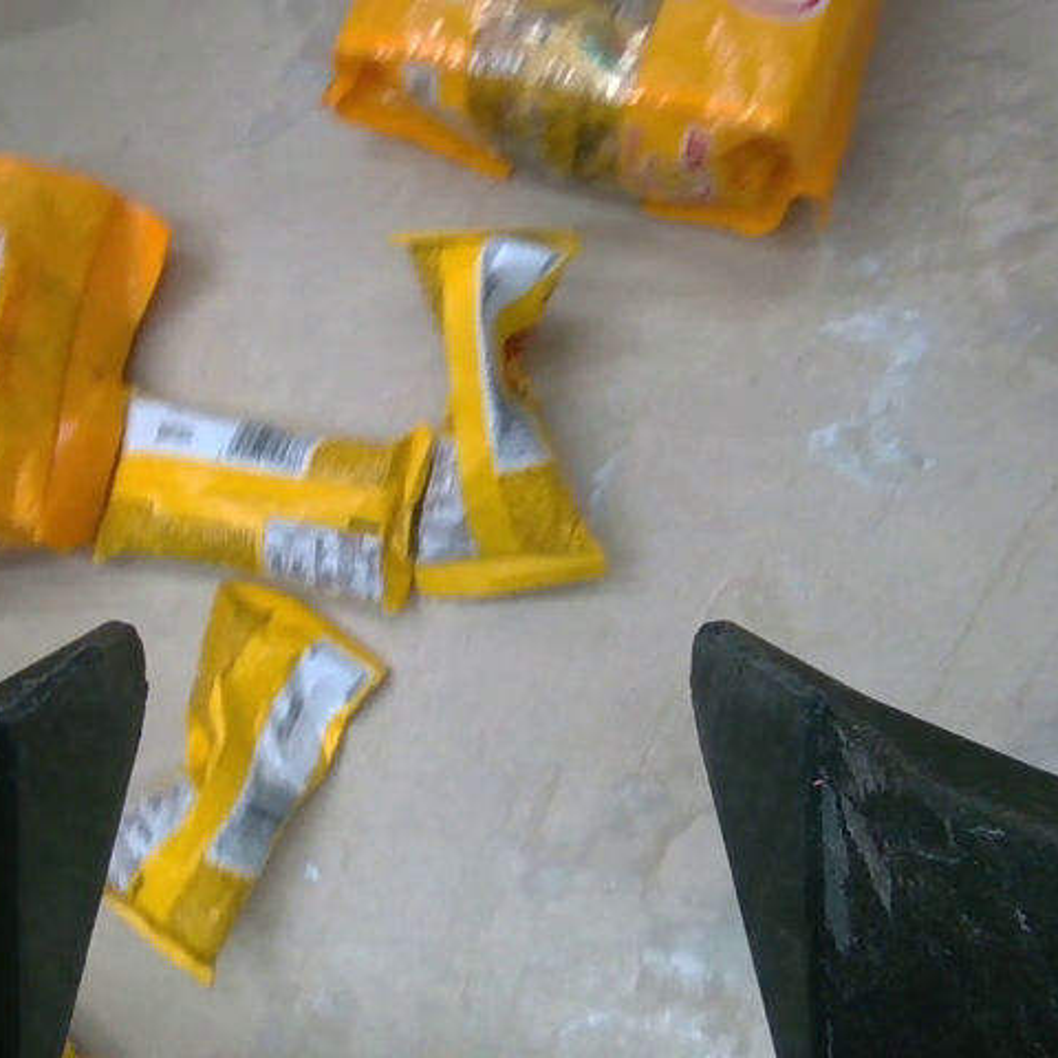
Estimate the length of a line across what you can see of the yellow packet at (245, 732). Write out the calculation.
Physical span: about 11.4 cm
Edge pixels: (135, 926), (313, 614)
Apparent span = sqrt((313 - 135)^2 + (926 - 614)^2) = 359 px
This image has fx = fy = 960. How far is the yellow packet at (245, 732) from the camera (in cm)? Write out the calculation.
Distance = focal length * physical span / apparent span = 960 * 11.4 / 359 = 30.5 cm
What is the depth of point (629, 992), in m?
0.295
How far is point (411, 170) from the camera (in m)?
0.348
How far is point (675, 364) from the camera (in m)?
0.315
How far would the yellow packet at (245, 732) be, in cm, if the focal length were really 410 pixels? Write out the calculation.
Distance = focal length * physical span / apparent span = 410 * 11.4 / 359 = 13.0 cm
